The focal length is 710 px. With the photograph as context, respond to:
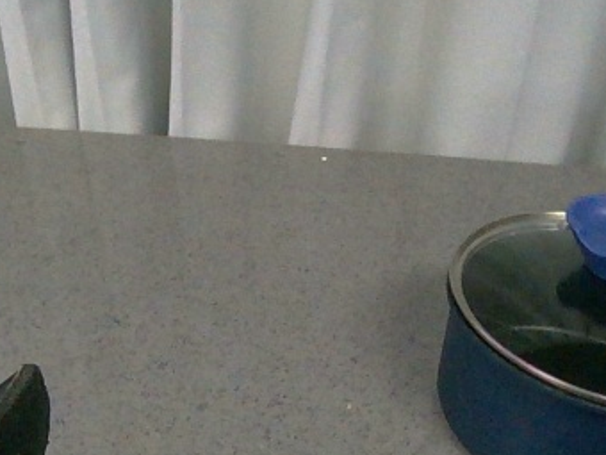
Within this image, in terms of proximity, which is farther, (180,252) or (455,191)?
(455,191)

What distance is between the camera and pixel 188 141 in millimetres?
770

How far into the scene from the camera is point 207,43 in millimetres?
703

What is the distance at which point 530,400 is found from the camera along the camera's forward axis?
0.349 metres

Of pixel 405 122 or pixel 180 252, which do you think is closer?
pixel 180 252

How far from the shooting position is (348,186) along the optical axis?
0.691m

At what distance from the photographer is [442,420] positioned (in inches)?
16.85

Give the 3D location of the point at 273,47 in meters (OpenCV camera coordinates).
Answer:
(-0.031, -0.183, 0.729)

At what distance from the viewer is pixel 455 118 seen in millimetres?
731

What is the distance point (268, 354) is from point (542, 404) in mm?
185

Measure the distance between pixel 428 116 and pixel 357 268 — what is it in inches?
9.85

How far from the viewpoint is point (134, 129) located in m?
0.770

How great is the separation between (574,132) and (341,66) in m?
0.248

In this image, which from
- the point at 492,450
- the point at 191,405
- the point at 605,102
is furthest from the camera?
the point at 605,102

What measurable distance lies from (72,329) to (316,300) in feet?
0.573

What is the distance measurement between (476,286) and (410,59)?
1.255 feet

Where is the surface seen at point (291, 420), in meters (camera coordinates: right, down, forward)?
(-0.007, 0.114, 0.418)

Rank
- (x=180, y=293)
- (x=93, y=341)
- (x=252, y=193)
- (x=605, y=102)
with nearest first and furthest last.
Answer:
(x=93, y=341) → (x=180, y=293) → (x=252, y=193) → (x=605, y=102)

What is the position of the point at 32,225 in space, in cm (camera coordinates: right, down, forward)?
(-23.4, -0.1, 60.3)

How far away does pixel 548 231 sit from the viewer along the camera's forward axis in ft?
1.499

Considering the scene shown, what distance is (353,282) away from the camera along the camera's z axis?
547 millimetres

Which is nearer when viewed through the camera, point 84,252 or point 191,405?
point 191,405

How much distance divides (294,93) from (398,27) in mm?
123
